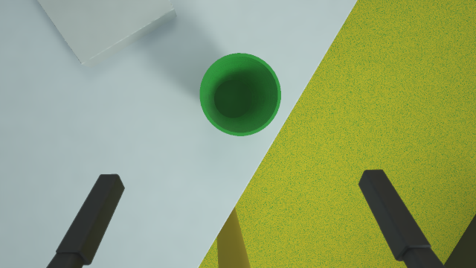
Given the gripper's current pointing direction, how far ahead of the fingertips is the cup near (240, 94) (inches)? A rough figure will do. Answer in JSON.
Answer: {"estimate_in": 7}
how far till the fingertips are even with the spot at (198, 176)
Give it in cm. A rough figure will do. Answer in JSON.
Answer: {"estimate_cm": 13}
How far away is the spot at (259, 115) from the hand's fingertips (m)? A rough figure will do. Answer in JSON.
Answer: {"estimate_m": 0.15}
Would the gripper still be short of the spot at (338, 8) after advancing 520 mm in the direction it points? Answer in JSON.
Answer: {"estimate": false}
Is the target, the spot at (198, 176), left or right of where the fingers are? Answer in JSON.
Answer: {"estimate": "left"}
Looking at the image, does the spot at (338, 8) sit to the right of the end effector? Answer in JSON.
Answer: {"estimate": true}
